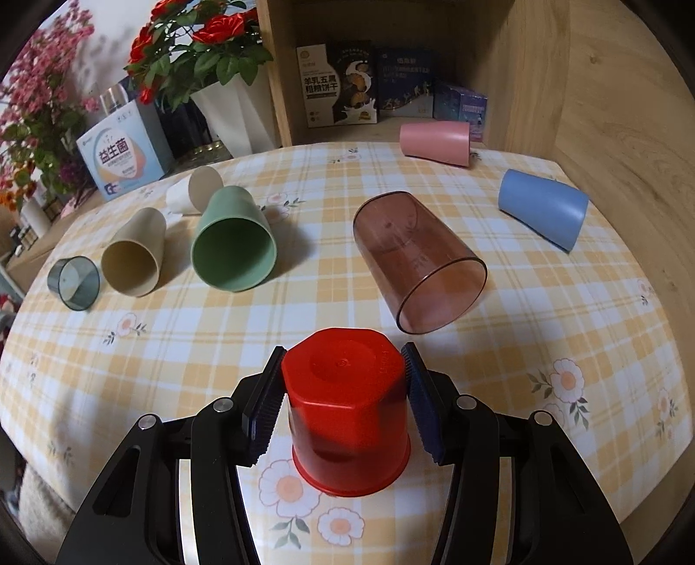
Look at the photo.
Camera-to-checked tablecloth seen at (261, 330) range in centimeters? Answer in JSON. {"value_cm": 20.0}
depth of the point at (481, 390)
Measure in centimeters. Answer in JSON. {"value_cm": 15.5}
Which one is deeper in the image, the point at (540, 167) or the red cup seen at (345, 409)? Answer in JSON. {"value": "point at (540, 167)"}
